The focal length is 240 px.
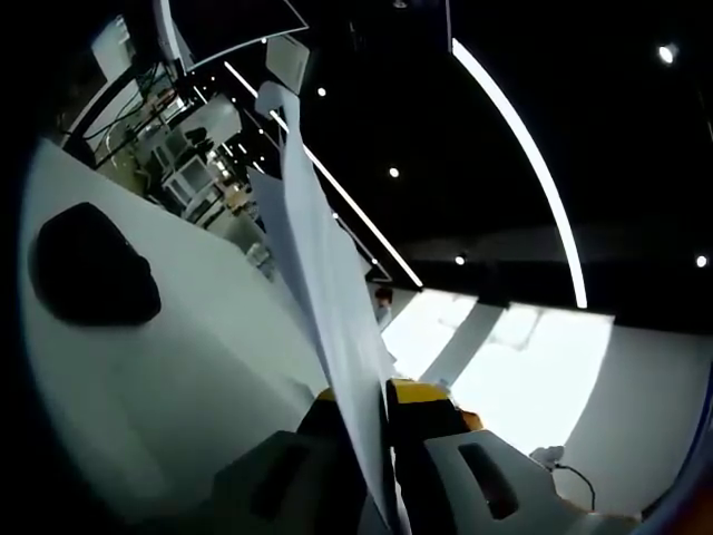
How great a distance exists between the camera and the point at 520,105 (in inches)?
54.04

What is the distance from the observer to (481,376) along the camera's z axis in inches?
100.77

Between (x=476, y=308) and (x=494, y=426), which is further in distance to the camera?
(x=476, y=308)

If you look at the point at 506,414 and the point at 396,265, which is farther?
the point at 396,265

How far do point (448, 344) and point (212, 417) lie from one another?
3.645m

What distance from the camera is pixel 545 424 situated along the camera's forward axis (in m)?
1.523

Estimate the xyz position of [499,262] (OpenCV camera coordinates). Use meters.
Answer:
(1.675, -0.091, 2.953)

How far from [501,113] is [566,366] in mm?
2590

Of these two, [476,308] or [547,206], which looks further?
[476,308]

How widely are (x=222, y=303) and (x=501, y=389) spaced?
2913 millimetres

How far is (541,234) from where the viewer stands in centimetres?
213.8

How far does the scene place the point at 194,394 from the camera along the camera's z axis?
96mm

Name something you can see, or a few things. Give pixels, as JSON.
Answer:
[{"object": "paper sheet", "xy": [323, 290]}]

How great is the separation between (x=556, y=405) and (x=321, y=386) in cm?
259.9

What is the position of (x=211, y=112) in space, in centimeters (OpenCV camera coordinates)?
(-406.6, -381.7, 366.2)

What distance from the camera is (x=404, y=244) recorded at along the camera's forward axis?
4.452m

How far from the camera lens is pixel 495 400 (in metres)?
2.161

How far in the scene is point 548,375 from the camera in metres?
1.941
